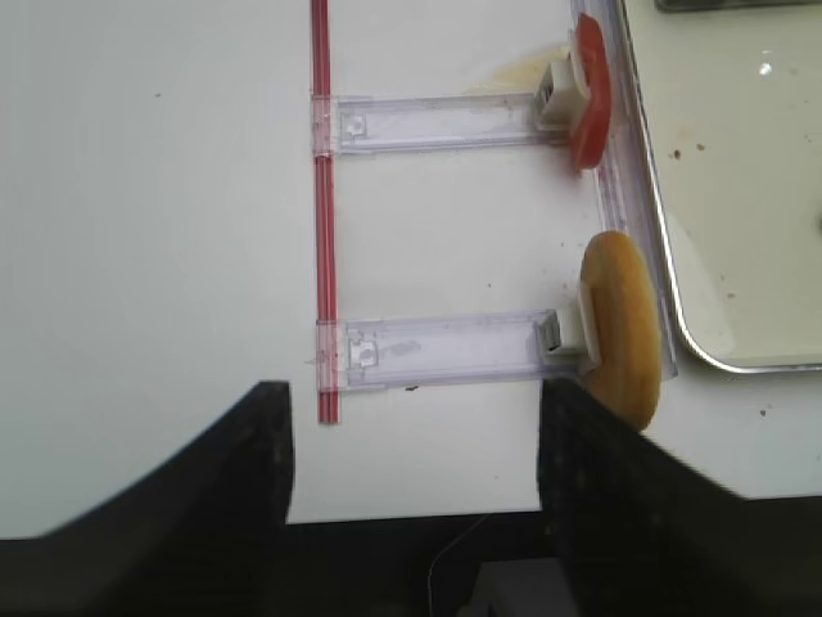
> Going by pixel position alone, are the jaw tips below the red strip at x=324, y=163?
Yes.
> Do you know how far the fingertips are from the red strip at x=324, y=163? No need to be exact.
Close to 11 inches.
